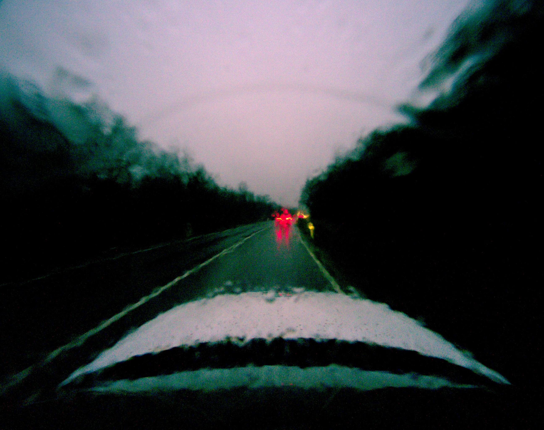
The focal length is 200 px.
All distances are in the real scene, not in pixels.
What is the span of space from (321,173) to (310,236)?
1811cm

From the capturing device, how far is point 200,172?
32.8m

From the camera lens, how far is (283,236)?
29.8 meters

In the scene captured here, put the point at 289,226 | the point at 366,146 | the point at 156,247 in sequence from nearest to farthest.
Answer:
the point at 366,146, the point at 156,247, the point at 289,226

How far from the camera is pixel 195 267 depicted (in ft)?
19.7

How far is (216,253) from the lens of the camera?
7.88m

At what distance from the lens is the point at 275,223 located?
30.3 metres

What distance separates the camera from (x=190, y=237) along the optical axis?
1507cm

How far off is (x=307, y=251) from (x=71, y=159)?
1469 centimetres

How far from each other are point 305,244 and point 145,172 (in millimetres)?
27570

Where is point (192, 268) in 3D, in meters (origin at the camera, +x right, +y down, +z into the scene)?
(-2.39, 1.55, 5.87)

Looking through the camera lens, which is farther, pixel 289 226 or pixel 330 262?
pixel 289 226

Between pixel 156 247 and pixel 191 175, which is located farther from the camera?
pixel 191 175

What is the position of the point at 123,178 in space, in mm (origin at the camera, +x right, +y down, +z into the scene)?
(-18425, -4139, 24572)

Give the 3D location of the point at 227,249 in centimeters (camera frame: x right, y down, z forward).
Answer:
(-219, 161, 918)

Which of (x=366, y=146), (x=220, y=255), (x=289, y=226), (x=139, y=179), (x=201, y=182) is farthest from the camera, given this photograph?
(x=201, y=182)

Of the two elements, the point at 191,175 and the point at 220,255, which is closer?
the point at 220,255

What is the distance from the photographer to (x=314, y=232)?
48.5ft

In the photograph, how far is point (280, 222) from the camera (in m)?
29.9

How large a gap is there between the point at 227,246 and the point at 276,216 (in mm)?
20741

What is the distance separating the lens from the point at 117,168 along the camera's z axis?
61.0 ft

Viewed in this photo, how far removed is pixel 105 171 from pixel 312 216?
21120mm

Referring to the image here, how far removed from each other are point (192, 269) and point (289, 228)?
2456cm
